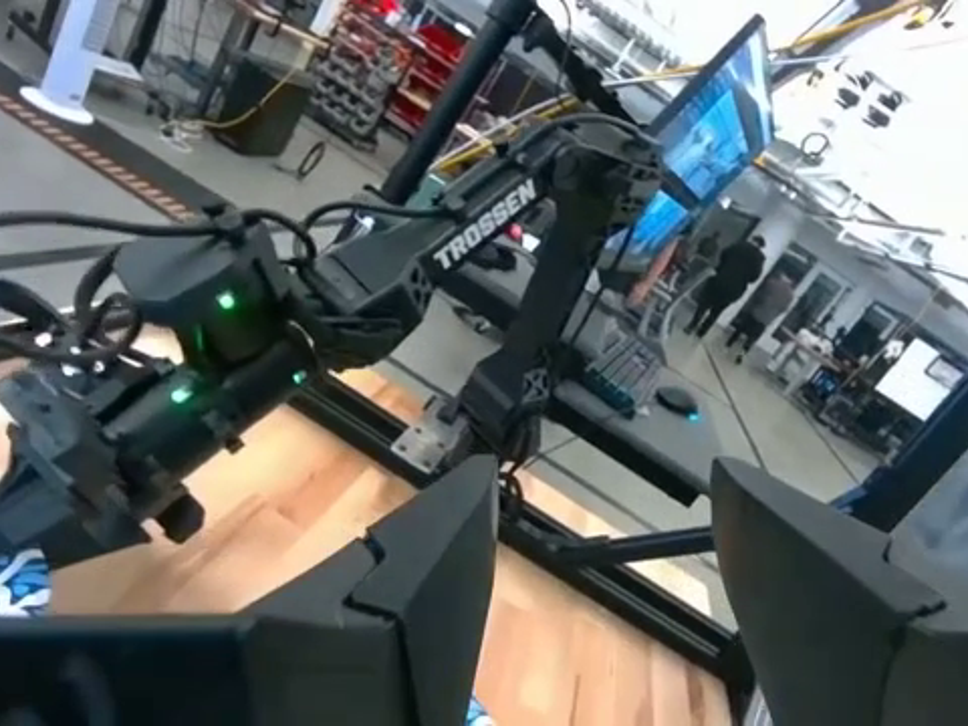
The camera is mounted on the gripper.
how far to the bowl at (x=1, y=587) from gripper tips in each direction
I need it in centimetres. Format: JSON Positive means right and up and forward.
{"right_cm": -32.9, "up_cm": -19.3, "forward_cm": 21.3}

